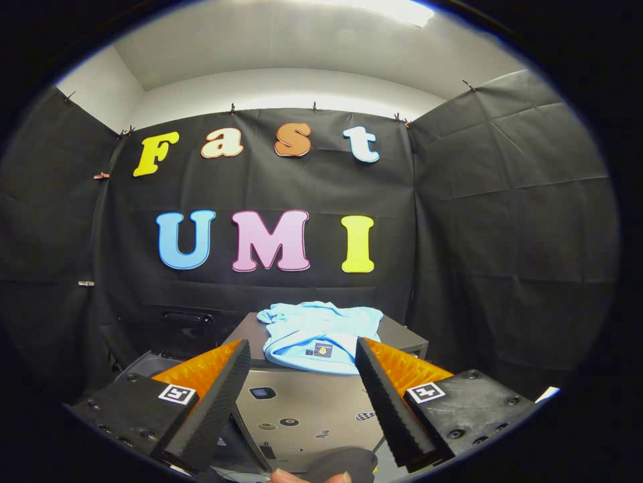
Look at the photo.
The grey washing machine at pixel column 300, row 402 vs the surface at column 169, row 109, which is nearer the lens? -> the grey washing machine at pixel column 300, row 402
The surface at column 290, row 168 vs the surface at column 351, row 329, which is nearer the lens? -> the surface at column 351, row 329
Estimate the real-world distance between the surface at column 278, row 141 and the grey washing machine at pixel column 300, row 402. I need it in millimetres. Roughly is fine. Spell it out. -> one thousand two hundred thirty-eight millimetres
